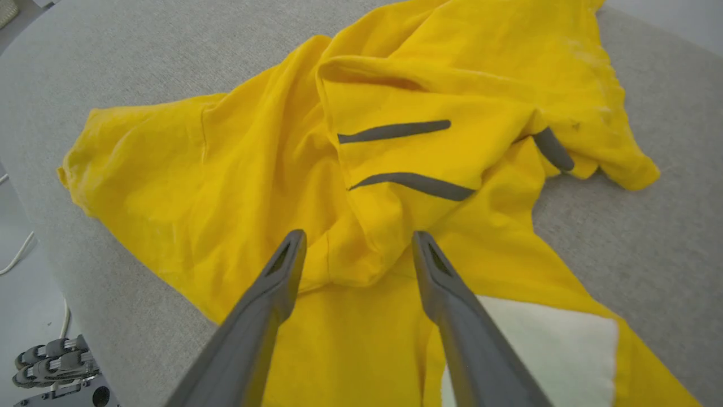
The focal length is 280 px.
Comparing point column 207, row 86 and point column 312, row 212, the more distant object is point column 207, row 86.
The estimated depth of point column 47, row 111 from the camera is 8.5 inches.
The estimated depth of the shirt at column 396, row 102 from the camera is 5.1 inches.
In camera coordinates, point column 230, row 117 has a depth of 6.1 inches.
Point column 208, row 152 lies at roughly 5.9 inches from the camera.
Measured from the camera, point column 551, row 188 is 5.5 inches away.
